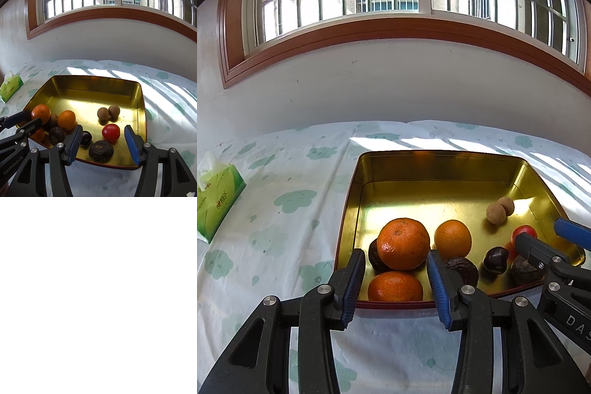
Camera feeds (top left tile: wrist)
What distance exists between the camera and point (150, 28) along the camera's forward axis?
1.047 feet

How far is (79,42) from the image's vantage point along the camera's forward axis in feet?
1.63

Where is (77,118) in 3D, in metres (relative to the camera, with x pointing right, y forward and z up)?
(-0.046, 0.195, -0.042)

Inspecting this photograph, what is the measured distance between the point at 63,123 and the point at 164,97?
26.9cm

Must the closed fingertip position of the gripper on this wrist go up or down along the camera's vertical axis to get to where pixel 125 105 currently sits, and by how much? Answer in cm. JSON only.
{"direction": "up", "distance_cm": 2.5}

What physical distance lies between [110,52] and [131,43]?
5.25 inches

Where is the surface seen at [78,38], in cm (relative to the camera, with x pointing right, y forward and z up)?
(-13.0, 48.0, 37.2)

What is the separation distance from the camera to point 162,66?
42.8 cm

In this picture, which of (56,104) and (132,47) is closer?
(56,104)

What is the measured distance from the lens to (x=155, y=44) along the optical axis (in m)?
0.37

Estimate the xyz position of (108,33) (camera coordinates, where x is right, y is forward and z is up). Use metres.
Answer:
(0.046, 0.417, 0.356)

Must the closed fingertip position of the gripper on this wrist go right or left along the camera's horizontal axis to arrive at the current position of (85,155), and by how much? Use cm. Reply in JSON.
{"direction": "left", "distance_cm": 3.1}

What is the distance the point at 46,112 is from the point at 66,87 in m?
0.12

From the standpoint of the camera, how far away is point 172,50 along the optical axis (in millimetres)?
338

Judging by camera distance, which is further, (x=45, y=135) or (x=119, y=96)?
(x=119, y=96)

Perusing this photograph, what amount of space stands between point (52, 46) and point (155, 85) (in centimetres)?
70.8

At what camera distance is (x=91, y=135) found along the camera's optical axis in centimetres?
14.6

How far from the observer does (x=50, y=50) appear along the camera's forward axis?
0.59 meters

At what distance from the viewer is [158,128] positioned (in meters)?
0.16

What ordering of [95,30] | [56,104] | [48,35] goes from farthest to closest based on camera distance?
[48,35], [95,30], [56,104]

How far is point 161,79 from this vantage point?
0.29 meters

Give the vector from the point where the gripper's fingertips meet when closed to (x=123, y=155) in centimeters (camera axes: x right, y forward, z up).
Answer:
(3.4, 0.4, -5.4)

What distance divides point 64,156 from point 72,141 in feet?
0.06

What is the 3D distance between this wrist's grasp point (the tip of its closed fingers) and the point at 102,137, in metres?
0.04

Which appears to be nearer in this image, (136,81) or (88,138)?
(88,138)

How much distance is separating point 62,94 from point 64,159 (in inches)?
8.63

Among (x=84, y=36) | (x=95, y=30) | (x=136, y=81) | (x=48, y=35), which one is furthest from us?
(x=48, y=35)
